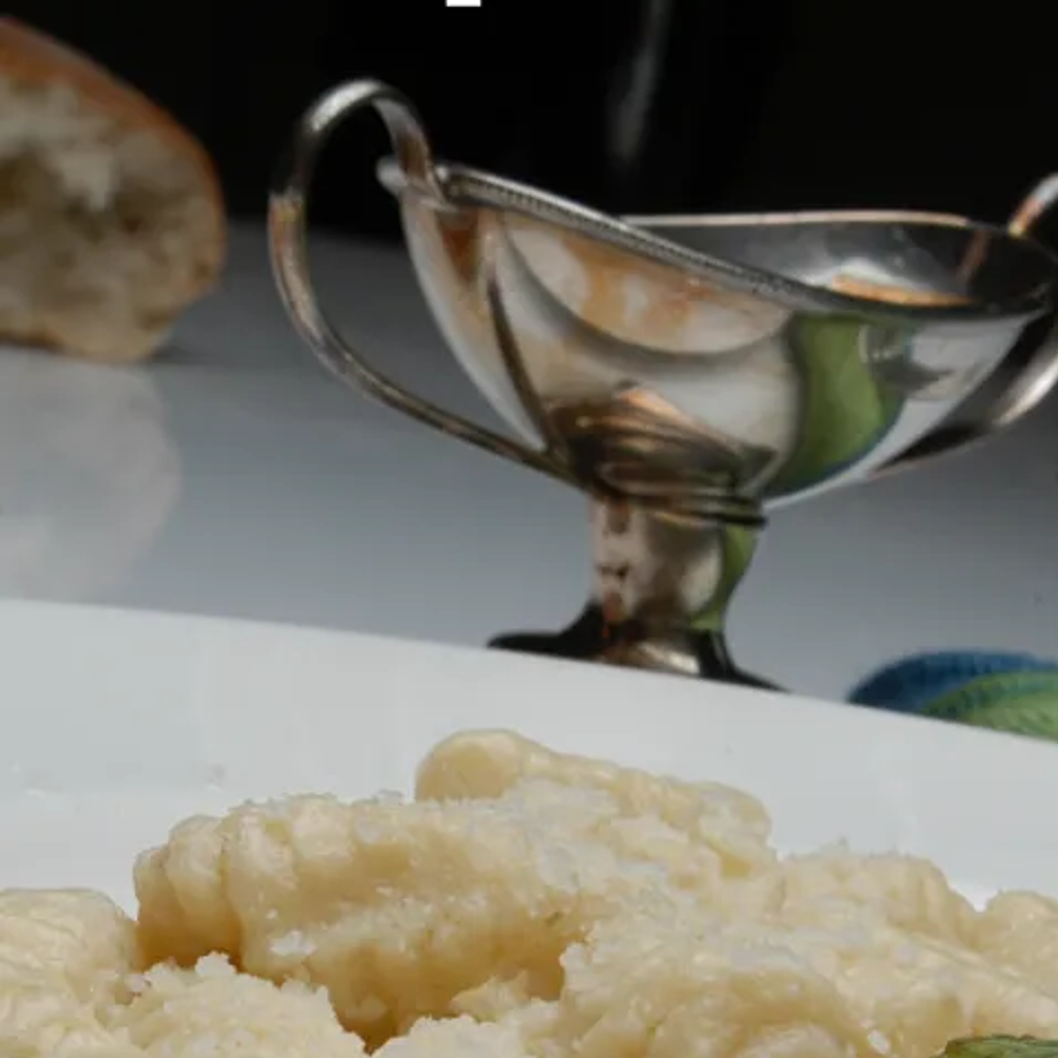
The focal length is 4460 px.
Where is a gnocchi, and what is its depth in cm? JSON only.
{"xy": [406, 893], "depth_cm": 33.2}
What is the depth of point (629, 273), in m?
0.487
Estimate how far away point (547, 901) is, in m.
0.331
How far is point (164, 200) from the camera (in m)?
0.676
